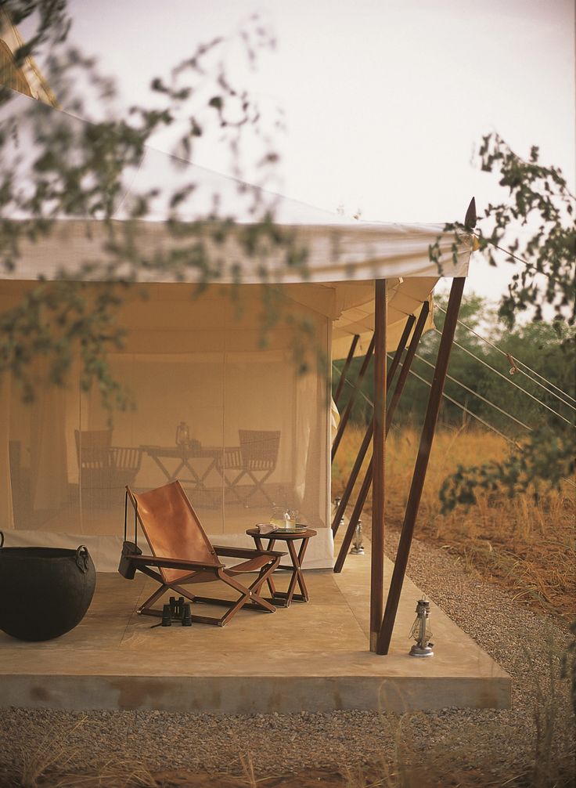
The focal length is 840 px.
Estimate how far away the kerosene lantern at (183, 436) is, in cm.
646.9
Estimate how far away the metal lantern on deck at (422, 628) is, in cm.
427.7
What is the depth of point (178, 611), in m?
4.912
